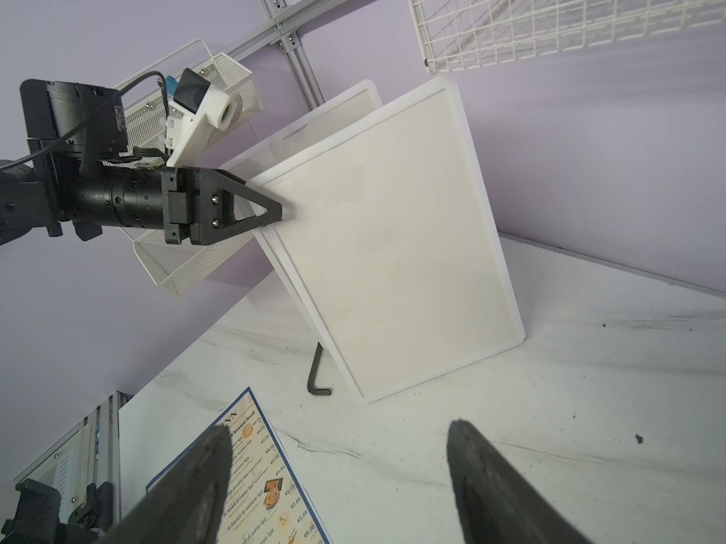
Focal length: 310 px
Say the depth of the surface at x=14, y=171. ~23.1cm
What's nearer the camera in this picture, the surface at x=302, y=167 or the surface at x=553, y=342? the surface at x=302, y=167
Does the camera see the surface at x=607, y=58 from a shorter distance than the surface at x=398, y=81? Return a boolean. true
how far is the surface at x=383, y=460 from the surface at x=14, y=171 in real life ~45.2cm
